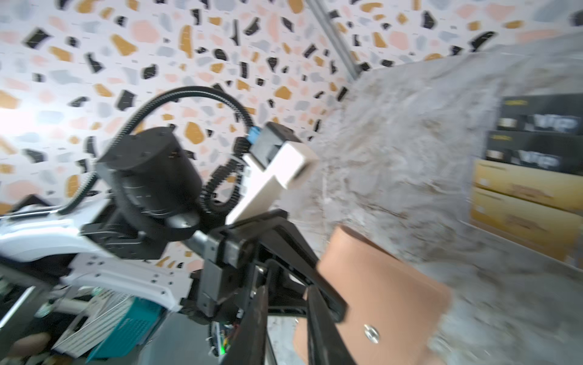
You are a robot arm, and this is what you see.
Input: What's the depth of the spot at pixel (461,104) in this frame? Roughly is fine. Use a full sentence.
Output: The spot at pixel (461,104) is at a depth of 39 cm.
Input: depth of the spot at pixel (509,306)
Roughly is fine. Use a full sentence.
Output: The range from the camera to the spot at pixel (509,306) is 22 cm.
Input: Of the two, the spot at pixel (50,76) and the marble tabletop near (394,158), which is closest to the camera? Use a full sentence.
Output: Of the spot at pixel (50,76) and the marble tabletop near (394,158), nearest the camera position is the marble tabletop near (394,158).
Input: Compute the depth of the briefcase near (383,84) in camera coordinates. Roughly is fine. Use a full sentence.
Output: I don't see any briefcase in this image.
